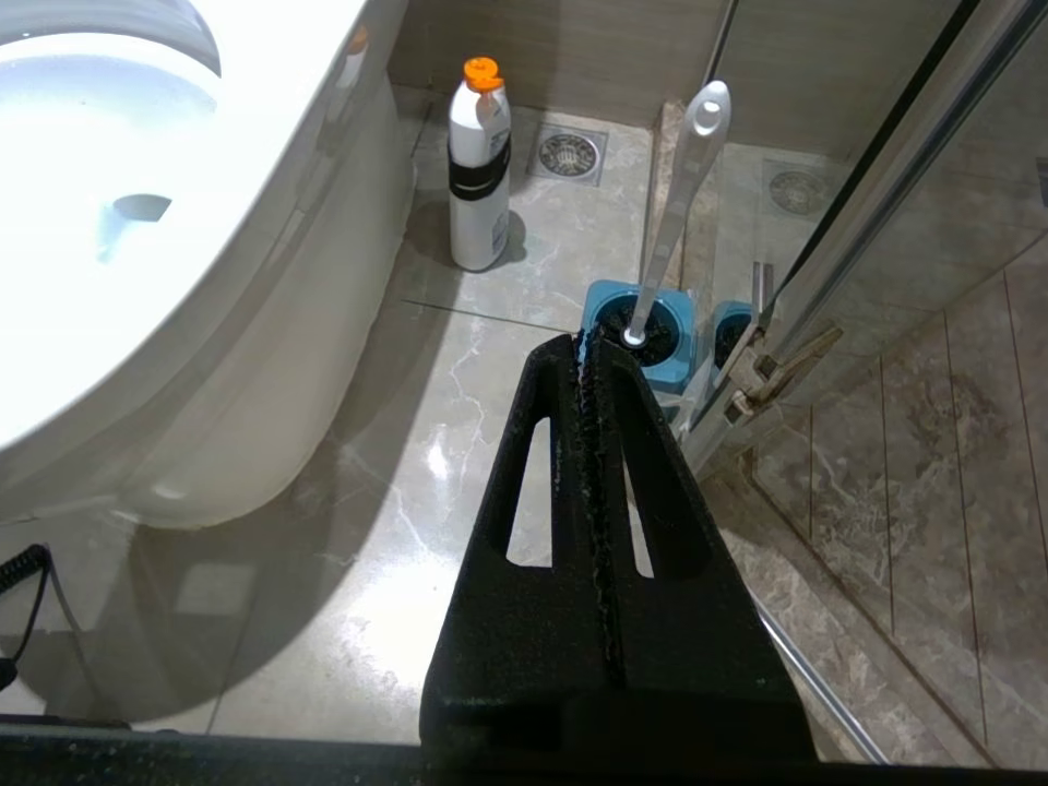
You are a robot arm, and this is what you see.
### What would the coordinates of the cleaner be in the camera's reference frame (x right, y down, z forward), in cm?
(-2.2, -24.9, 65.3)

